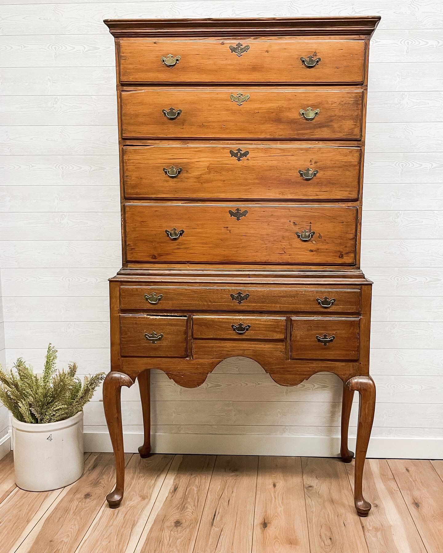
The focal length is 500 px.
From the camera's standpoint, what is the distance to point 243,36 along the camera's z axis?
6.22 feet

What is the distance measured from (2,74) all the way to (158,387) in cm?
172

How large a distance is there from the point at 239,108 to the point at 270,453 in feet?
5.49

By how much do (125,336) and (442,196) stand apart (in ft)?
5.29

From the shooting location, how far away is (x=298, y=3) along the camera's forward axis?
91.7 inches

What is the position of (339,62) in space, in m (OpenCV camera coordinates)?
(0.44, -0.80, 1.88)

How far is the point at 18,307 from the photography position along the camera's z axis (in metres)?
2.57

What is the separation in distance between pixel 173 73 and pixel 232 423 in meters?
1.67

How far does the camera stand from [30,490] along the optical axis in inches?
87.1

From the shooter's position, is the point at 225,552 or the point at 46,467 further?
the point at 46,467

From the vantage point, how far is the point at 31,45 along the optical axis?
7.93 feet

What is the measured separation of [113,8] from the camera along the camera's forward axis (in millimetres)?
2377

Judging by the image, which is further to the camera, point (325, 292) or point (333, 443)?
point (333, 443)

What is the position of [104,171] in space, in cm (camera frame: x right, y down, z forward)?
(-57, -51, 246)

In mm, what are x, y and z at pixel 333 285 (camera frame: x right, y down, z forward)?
(431, 34, 1935)

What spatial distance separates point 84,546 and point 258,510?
2.25 ft

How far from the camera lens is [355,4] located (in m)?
2.32

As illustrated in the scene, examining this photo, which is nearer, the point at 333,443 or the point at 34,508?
the point at 34,508

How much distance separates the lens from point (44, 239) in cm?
252

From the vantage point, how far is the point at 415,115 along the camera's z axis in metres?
2.36

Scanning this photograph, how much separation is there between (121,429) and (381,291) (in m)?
1.37
